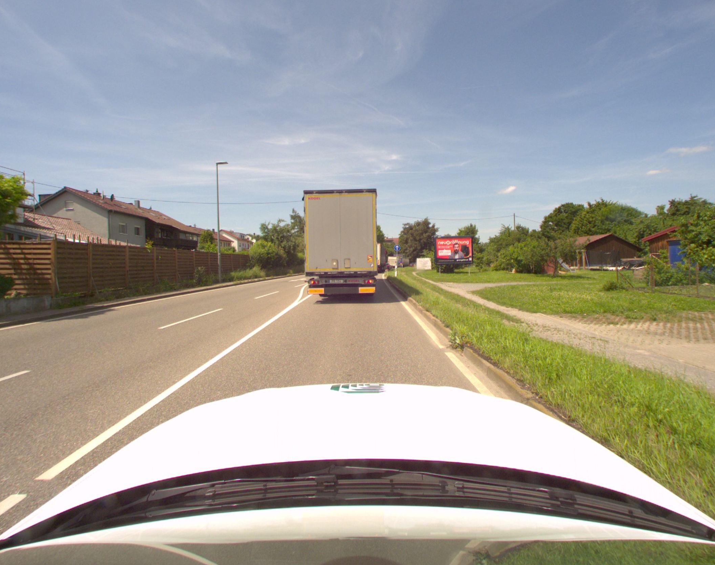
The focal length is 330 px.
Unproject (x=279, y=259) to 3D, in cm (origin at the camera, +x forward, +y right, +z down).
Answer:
(3385, -813, -245)

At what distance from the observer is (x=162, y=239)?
1754 inches

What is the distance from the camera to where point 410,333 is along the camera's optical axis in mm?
6882

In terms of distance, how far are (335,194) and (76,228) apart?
3225cm

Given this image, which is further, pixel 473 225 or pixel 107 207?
pixel 473 225

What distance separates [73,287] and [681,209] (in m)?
78.1

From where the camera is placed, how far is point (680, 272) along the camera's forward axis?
713 inches

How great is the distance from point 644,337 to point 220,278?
21.4 m

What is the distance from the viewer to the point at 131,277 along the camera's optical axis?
14142mm

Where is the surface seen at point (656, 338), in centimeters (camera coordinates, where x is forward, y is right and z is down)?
(790, 696, 127)

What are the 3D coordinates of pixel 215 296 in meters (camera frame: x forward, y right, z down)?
(14.64, -6.34, 0.58)

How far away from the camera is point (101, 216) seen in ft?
117

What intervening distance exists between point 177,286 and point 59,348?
1182 centimetres

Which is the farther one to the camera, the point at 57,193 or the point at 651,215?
the point at 651,215

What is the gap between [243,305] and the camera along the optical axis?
11.5 m

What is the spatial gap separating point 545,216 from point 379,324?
74.0 metres

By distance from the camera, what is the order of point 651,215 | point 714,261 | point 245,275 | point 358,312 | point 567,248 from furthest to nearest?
point 651,215 > point 567,248 > point 245,275 > point 714,261 > point 358,312

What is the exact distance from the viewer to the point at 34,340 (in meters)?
6.73

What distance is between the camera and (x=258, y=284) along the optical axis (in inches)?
865

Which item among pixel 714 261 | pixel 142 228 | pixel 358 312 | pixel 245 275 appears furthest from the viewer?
pixel 142 228

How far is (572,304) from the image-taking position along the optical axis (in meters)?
12.5

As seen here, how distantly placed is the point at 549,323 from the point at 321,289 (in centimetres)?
716

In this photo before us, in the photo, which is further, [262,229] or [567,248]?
[262,229]
